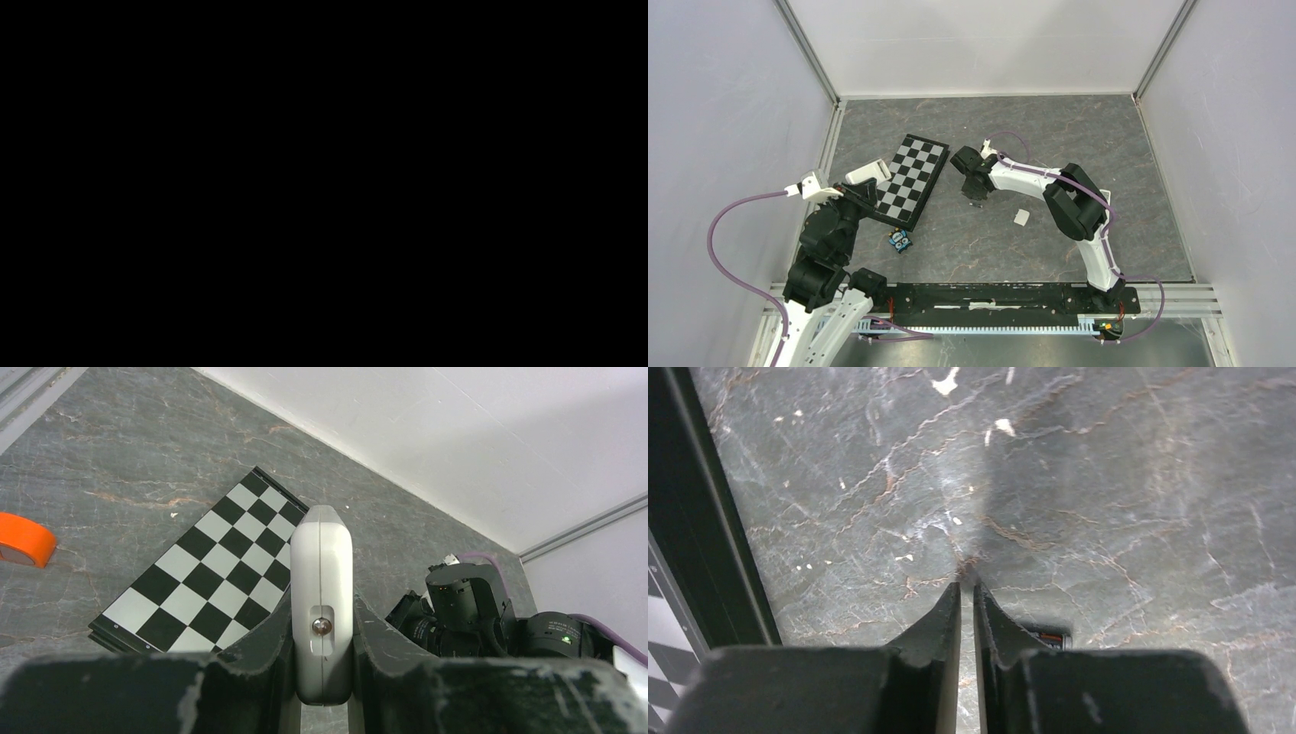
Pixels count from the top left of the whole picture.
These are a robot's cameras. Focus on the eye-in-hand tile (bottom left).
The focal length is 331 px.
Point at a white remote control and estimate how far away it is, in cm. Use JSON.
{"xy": [322, 558], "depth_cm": 8.5}
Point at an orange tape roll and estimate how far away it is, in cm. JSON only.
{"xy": [23, 539], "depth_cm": 30.9}
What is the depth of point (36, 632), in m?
0.309
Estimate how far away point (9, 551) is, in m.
0.311
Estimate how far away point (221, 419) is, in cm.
57.8
